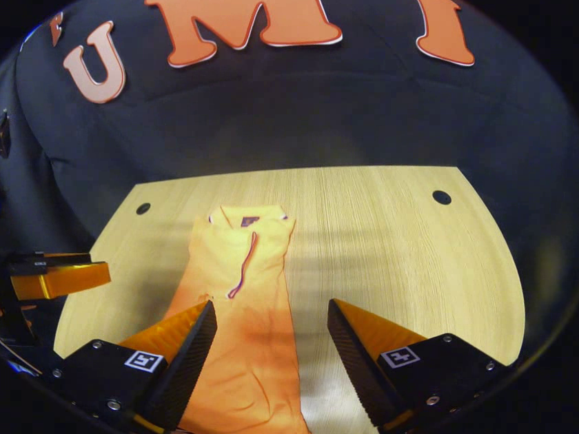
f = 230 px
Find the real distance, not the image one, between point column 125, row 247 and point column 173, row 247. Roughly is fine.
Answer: 16 cm
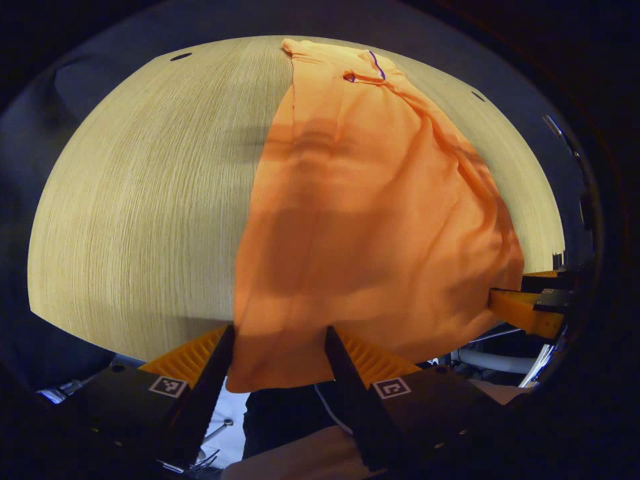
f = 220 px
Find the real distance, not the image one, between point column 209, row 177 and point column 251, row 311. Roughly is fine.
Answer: 13 cm
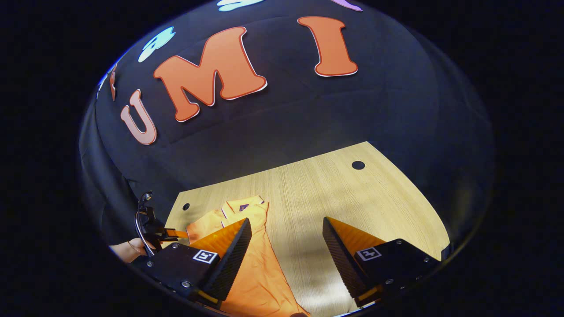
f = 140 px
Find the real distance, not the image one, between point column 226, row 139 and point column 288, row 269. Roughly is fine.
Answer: 51 cm
